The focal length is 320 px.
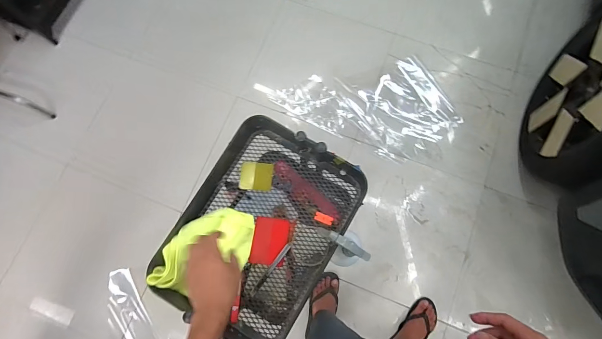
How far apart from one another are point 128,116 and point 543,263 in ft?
6.353

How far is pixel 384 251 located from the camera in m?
1.387

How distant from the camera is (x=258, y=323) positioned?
68.1 centimetres

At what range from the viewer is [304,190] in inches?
36.74

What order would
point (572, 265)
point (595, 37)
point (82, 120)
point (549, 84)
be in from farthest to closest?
point (82, 120) > point (549, 84) > point (595, 37) > point (572, 265)

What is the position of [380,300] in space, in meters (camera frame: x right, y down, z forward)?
(0.327, 0.537, 1.325)

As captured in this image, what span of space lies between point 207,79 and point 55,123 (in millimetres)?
725

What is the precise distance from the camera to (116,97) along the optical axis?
154.7 cm

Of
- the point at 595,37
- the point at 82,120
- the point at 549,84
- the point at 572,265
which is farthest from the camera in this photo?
the point at 82,120

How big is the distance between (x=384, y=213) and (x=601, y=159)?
0.742 m

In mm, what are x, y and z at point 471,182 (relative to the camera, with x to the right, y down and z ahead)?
(741, 58, 1404)

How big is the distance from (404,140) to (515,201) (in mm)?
519

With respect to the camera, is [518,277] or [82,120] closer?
[518,277]

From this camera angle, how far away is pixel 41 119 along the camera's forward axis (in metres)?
1.478

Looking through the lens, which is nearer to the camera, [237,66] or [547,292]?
[547,292]

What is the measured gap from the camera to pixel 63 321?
1377 millimetres

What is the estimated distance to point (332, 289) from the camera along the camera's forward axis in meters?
1.305

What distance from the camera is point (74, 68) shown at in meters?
1.546

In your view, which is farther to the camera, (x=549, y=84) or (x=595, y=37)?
(x=549, y=84)

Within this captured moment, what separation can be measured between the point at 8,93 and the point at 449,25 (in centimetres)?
207.9

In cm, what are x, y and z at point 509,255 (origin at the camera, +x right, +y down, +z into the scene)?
(85.4, 35.4, 132.2)

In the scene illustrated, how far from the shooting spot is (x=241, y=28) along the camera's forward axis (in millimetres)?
1657

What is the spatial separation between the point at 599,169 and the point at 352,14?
128.7 centimetres
